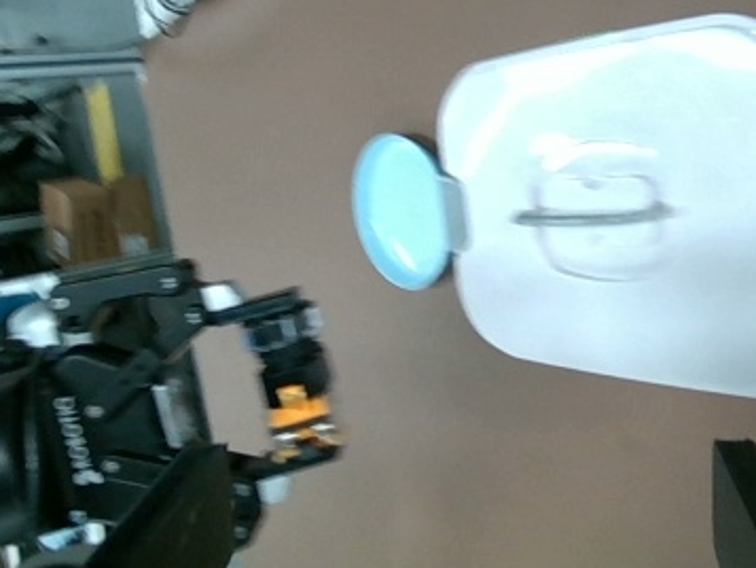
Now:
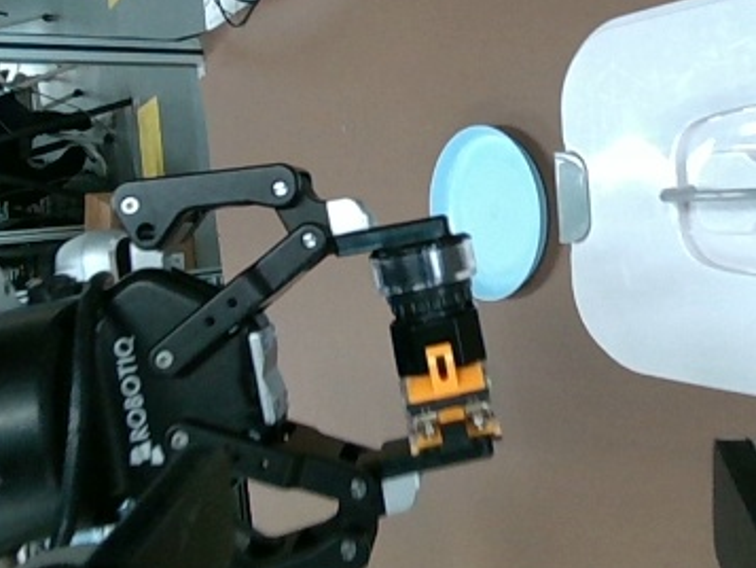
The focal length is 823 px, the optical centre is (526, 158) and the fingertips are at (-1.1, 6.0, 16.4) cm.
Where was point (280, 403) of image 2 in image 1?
[186, 431]
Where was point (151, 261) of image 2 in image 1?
[81, 339]
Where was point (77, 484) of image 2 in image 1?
[39, 503]
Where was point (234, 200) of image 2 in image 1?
[136, 293]
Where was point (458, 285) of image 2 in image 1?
[304, 341]
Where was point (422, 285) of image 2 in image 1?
[279, 344]
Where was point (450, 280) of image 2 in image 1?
[298, 339]
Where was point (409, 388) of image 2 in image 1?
[272, 417]
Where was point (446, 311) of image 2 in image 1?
[297, 362]
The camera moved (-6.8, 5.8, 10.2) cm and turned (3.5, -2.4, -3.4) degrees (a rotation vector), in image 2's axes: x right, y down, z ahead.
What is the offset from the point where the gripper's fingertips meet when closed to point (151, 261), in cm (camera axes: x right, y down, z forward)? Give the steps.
Match in image 1: (81, 339)
Lens distortion: small
Without the rotation = (81, 339) rotated by (-3.5, 2.4, 3.4) degrees = (107, 362)
Shift in y = 362 − 261 = 101 px
Pixels from centre = 362 − 158 = 204 px
Depth = (focal length × move down − pixels from centre × move ahead) / shift = (823 × 5.8 − 204 × 10.2) / 101 = (4773.4 − 2080.8) / 101 = 2692.6 / 101 = 26.7 cm
Right of the camera = (x − centre x) × depth / focal length = (151 − 526) × 26.7 / 823 = -12.2 cm
Down from the camera = (y − centre y) × depth / focal length = (261 − 158) × 26.7 / 823 = 3.3 cm
Offset = (right, down, depth) − fingertips = (-12.2, 3.3, 26.7) − (-1.1, 6.0, 16.4) = (-11.1, -2.7, 10.3) cm
Is that point where the fingertips would close? no
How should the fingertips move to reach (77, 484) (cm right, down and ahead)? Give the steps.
Match in image 1: (39, 503)
Lens distortion: too large to triangulate
Depth ≈ 23.2 cm
Right of the camera ≈ -12.8 cm
Down from the camera ≈ 9.3 cm
Offset = (right, down, depth) − fingertips = (-12.8, 9.3, 23.2) − (-1.1, 6.0, 16.4) = (-11.7, 3.3, 6.8) cm
Is that point where the fingertips would close? no
